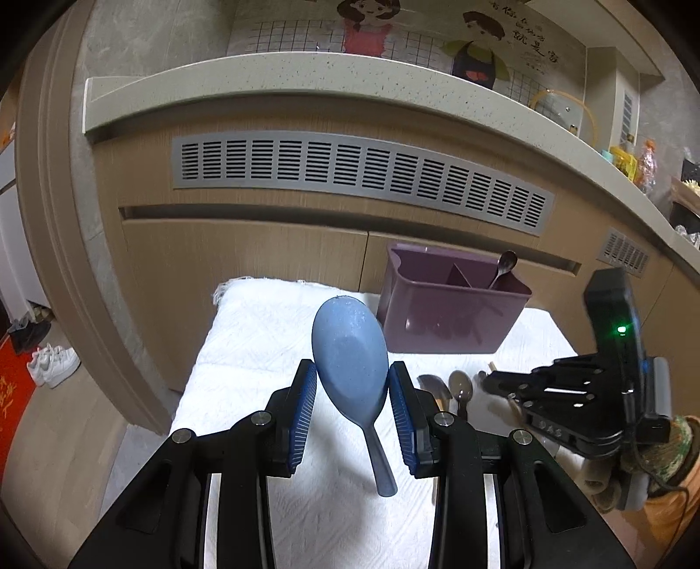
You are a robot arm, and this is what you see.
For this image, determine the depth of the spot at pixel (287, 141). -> 29.9 cm
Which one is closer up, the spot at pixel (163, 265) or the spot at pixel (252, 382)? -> the spot at pixel (252, 382)
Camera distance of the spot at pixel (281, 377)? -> 27.1 cm
